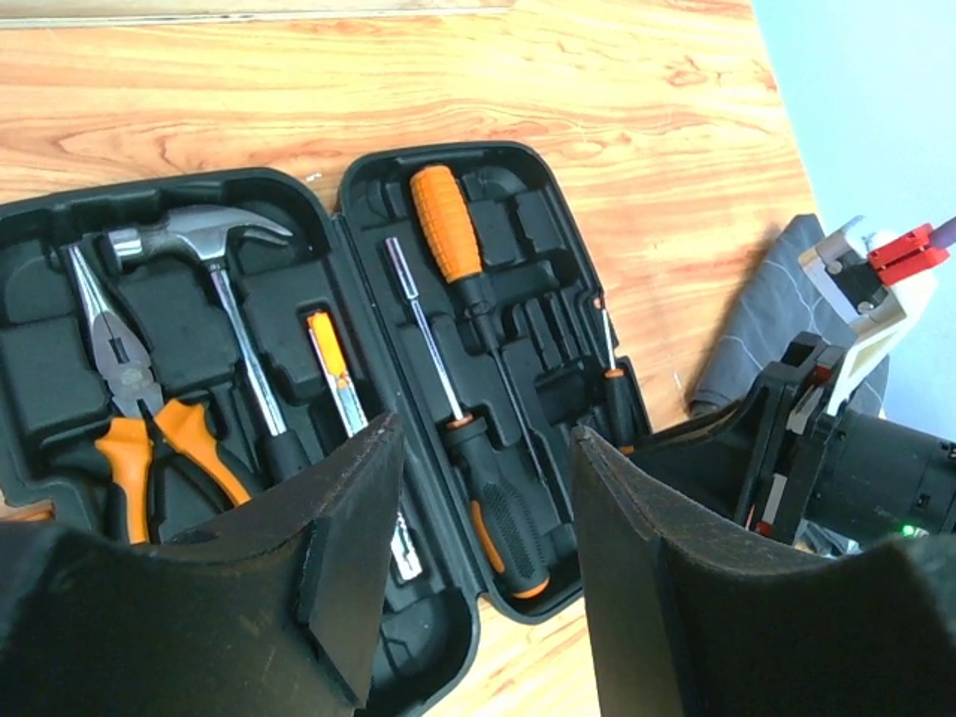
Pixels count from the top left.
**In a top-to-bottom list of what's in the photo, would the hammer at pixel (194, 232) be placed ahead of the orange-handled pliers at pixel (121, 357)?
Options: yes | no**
yes

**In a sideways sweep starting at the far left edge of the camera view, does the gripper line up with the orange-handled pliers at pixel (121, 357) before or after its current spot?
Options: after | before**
before

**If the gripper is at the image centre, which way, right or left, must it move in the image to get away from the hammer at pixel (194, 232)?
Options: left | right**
right

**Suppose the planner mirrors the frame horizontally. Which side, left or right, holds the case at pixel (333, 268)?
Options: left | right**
right

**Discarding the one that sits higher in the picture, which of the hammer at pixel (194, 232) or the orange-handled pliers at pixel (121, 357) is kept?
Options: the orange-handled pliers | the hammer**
the orange-handled pliers

